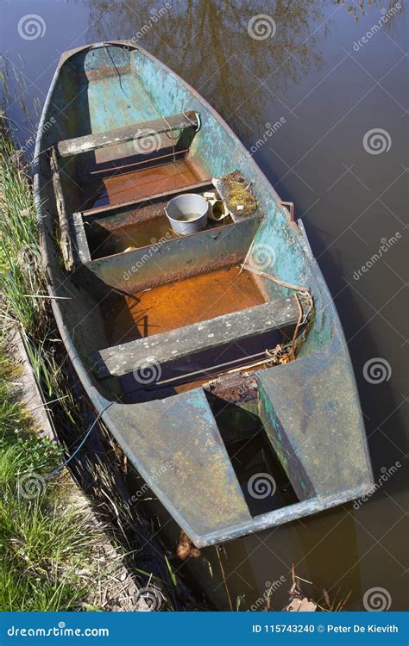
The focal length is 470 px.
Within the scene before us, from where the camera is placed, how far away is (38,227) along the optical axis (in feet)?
12.3

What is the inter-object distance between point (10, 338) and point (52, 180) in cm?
165

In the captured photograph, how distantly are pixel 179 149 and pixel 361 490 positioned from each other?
14.0ft

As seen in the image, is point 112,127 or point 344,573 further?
point 112,127

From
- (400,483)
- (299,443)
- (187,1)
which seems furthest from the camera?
(187,1)

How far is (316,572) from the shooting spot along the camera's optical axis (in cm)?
297

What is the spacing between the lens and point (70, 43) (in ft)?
26.6

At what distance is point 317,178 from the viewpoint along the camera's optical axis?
534cm

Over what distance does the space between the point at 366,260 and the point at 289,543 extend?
278 cm

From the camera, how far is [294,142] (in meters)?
5.78

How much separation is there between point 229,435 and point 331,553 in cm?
99

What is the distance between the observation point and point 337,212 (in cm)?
500

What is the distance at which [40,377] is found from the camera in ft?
11.0

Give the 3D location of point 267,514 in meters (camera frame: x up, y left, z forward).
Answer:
(-0.93, -0.30, 2.28)

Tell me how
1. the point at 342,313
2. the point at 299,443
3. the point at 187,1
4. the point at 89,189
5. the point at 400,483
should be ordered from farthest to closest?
the point at 187,1 → the point at 89,189 → the point at 342,313 → the point at 400,483 → the point at 299,443

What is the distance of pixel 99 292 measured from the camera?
12.8 ft

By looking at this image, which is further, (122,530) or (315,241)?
(315,241)

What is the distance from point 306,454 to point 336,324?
863mm

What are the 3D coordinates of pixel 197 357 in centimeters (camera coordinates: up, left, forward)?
(-27, 6, 358)

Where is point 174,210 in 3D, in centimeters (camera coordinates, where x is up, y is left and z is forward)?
(104, 27, 431)

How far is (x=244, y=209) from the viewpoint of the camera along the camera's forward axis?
3.92m

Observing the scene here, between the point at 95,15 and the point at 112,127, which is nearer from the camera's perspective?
the point at 112,127

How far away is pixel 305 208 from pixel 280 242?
5.50 ft
